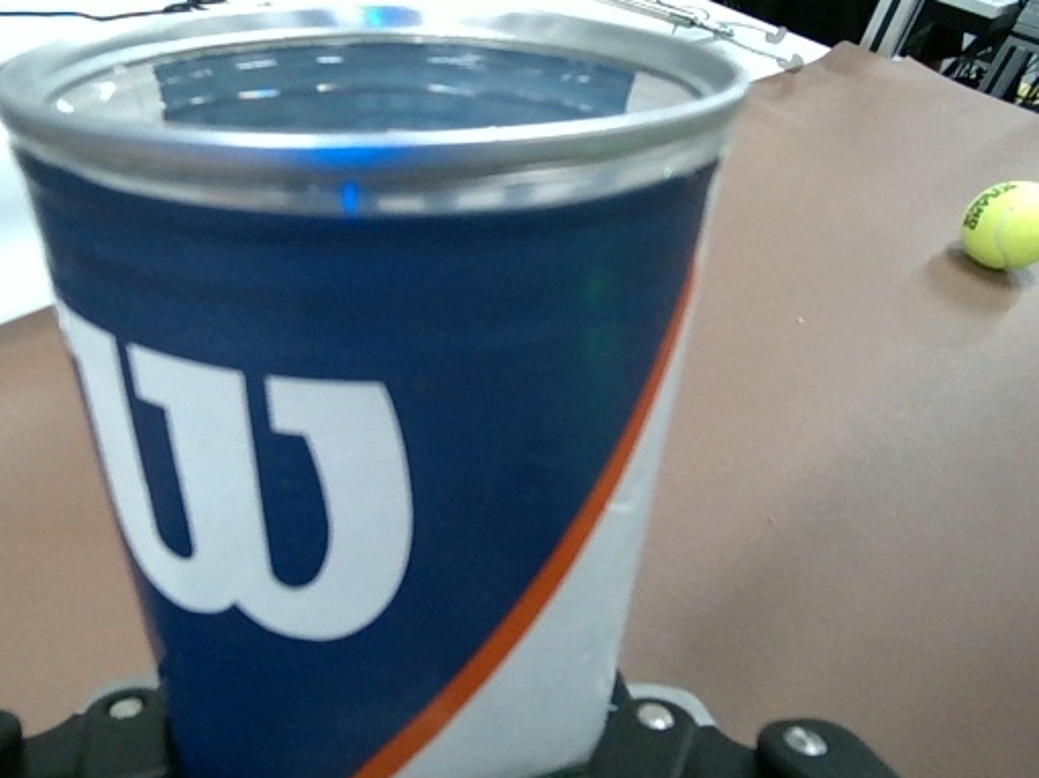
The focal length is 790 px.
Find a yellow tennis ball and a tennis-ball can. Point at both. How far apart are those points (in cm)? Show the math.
Yellow tennis ball: at (1013, 225), depth ≈ 60.0 cm
Tennis-ball can: at (371, 249), depth ≈ 6.3 cm
Offset across the image ≈ 44.6 cm
Depth offset = 60.0 − 6.3 = 53.7 cm
Distance = √(offset across the image² + depth offset²) = √(44.6² + 53.7²) = 69.8 cm
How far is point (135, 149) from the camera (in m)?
0.060
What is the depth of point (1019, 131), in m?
0.898
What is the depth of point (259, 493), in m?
0.074
